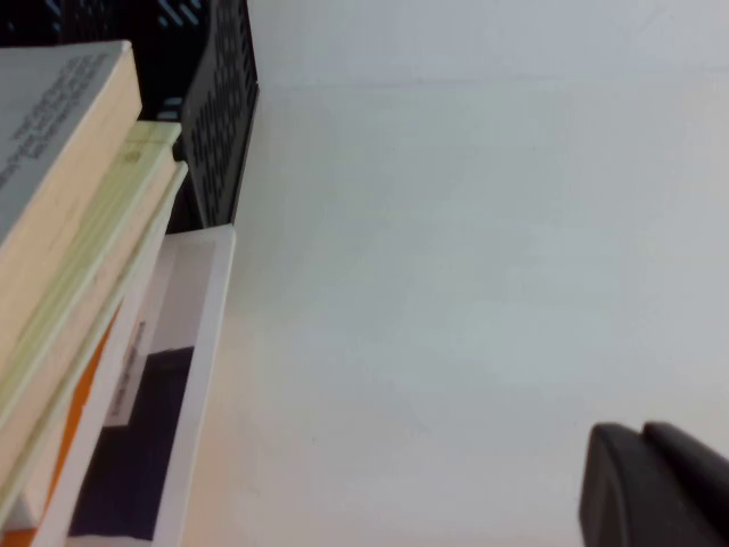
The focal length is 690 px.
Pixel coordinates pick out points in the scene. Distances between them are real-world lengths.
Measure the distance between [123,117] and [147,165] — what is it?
0.070 feet

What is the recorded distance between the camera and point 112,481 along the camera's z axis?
239 mm

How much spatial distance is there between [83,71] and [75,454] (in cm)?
13.0

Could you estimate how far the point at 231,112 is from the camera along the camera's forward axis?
445 mm

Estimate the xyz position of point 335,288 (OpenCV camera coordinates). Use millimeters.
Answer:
(-15, 0, 377)

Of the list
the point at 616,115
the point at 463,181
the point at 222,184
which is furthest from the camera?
the point at 616,115

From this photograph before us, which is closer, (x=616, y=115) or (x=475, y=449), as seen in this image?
(x=475, y=449)

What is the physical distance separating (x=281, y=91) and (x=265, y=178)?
0.409 ft

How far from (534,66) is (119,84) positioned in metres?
0.40

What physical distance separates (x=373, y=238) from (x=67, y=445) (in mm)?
240

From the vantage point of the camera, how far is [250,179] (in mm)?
462

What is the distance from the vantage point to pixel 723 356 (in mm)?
333

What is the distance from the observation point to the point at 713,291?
0.37 meters

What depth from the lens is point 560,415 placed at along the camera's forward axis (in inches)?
12.18

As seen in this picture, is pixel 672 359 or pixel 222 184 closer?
pixel 672 359

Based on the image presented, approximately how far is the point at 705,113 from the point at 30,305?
0.48 m

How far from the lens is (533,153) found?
47.6cm

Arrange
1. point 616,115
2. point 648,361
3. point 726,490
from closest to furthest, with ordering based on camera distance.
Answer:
point 726,490 → point 648,361 → point 616,115

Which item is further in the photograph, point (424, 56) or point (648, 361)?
point (424, 56)

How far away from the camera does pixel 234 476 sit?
29.1 centimetres

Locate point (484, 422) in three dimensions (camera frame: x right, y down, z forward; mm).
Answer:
(54, 59, 308)

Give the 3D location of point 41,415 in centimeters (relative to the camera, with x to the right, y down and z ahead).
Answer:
(-8.4, 3.3, 18.3)

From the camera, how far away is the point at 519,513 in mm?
275
